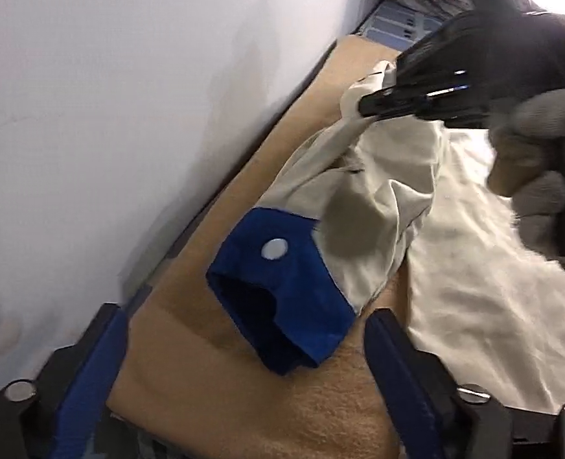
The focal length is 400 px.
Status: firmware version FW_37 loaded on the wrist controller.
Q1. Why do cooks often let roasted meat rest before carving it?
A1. Resting helps the meat hold on to its juices when it is cut.

Q2. What's the depth of the spot at pixel (x=89, y=371) in this frame? I need it in centimeters.
A2. 8.6 cm.

Q3. quick q: the large beige jacket at (x=531, y=317) farther from cam than the pale wall at (x=13, y=58)?
A3. Yep.

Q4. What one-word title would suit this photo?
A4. Sleeve

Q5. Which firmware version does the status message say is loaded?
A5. The loaded firmware version is FW_37.

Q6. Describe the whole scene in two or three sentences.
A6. A beige garment with a blue-ended sleeve lies on a tan surface beside a pale wall. Dark gripper fingers show at the bottom edge, and another dark mechanical gripper reaches in from the upper right.

Q7. Who is nearer to the camera, the spot at pixel (x=319, y=406) or the spot at pixel (x=302, y=37)?
A7. The spot at pixel (x=319, y=406).

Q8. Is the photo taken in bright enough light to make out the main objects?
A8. Yes, the light is bright enough to see the main objects clearly.

Q9. quick check: the spot at pixel (x=550, y=248) or the spot at pixel (x=167, y=78) closer to cam?
A9. The spot at pixel (x=550, y=248).

